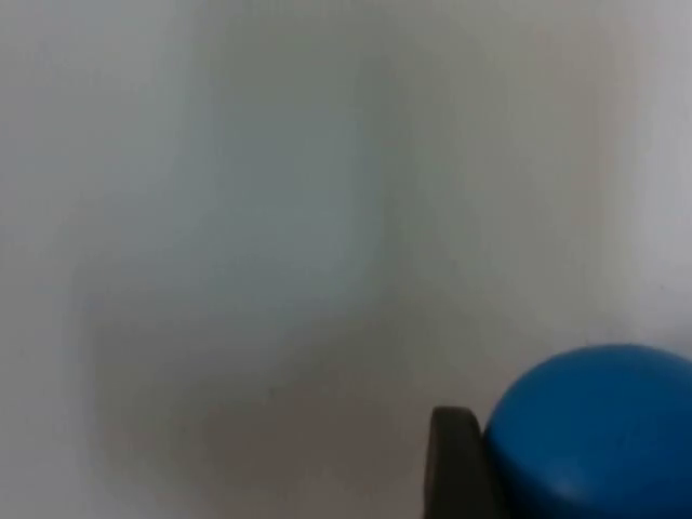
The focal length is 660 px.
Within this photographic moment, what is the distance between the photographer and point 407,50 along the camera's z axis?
0.128m

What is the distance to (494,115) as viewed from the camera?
5.08 inches

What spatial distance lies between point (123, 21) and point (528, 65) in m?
0.080

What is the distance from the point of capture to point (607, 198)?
13.0 cm

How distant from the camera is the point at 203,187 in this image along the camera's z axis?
0.136 metres

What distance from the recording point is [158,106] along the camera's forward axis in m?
0.134

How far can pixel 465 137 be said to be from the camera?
0.427 feet

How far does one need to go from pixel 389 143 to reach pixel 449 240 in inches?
0.90

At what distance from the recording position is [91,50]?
13.3 cm

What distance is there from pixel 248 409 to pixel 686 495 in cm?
8.5

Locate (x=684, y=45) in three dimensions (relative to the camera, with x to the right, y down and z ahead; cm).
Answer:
(6.4, -4.4, 12.4)

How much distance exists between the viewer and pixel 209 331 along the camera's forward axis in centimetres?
14.1

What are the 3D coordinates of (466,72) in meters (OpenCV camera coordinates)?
(0.024, -0.040, 0.128)

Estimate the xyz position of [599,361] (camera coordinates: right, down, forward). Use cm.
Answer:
(4.2, 1.4, 10.9)

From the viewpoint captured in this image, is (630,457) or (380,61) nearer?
(630,457)

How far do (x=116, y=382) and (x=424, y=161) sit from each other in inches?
3.19

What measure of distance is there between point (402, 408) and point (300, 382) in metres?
0.023

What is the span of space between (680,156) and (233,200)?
88 millimetres

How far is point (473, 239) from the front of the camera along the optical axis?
0.133 metres

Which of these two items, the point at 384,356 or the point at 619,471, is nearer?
the point at 619,471
